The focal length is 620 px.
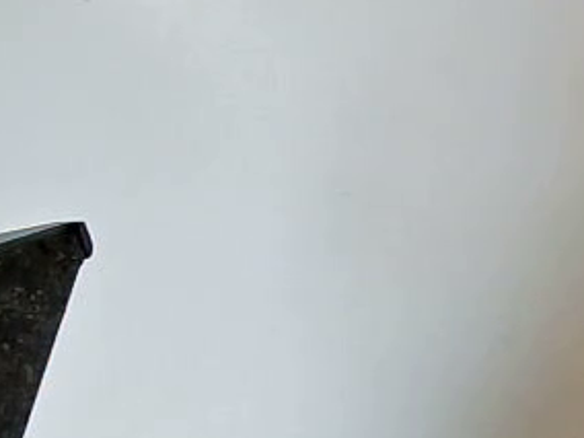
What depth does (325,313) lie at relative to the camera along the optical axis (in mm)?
147

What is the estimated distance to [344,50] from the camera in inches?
7.99

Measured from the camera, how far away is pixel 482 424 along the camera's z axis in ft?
0.385

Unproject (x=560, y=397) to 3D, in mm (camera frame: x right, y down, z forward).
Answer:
(51, 34, 114)

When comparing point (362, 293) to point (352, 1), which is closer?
point (362, 293)

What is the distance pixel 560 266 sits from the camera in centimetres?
12.9

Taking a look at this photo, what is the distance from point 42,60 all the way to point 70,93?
0.130ft

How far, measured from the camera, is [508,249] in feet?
0.449

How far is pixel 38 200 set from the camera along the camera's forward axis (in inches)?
8.81

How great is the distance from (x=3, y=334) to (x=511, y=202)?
10.8 centimetres

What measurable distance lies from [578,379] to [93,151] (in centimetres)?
17.7

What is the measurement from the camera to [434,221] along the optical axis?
0.491 feet

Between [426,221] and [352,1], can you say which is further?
[352,1]

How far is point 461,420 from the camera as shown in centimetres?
11.9

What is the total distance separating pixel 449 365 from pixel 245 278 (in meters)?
0.059

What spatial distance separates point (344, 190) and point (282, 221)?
19 mm

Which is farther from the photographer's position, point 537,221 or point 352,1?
point 352,1

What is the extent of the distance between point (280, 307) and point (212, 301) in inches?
0.78

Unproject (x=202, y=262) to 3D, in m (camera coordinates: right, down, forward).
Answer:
(-0.024, 0.012, 0.173)

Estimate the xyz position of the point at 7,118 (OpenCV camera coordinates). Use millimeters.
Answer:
(-114, -41, 267)

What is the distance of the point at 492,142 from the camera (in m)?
0.156
